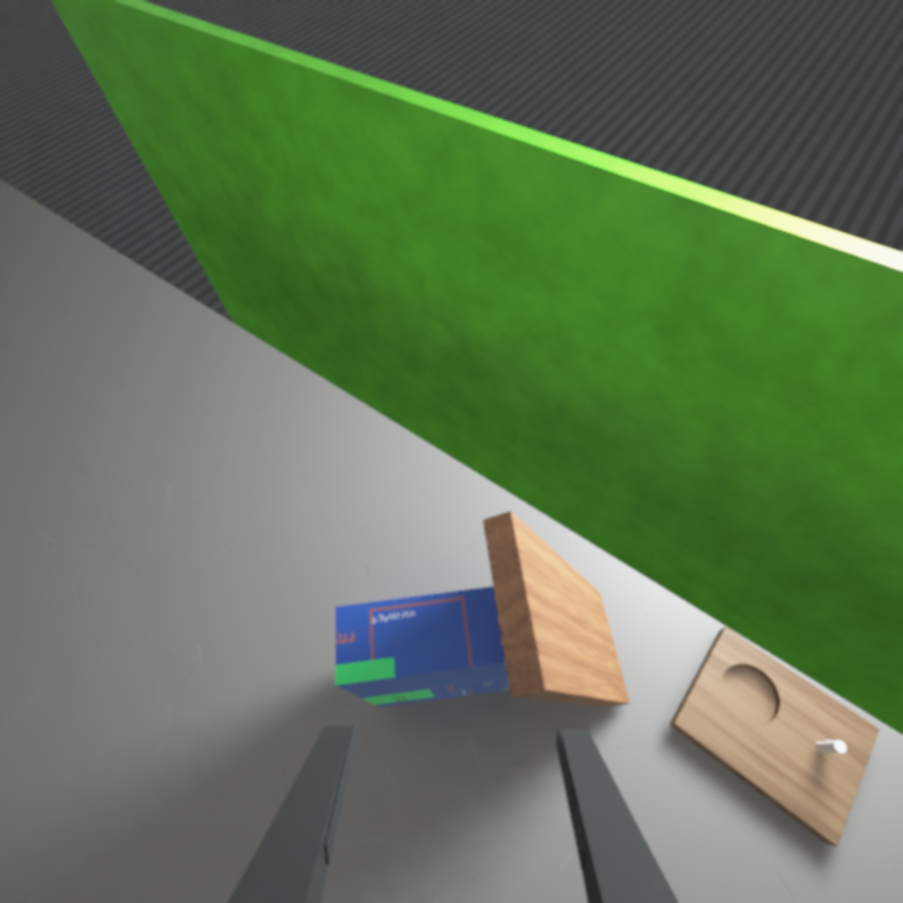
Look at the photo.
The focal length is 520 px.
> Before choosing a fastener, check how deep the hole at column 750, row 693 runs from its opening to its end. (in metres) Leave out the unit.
0.007
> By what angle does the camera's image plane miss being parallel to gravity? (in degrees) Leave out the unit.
59
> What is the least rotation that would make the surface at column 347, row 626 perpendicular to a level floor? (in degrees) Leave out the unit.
90
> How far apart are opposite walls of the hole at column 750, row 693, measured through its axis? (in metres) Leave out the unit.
0.040
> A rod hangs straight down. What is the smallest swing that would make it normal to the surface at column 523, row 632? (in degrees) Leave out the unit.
24
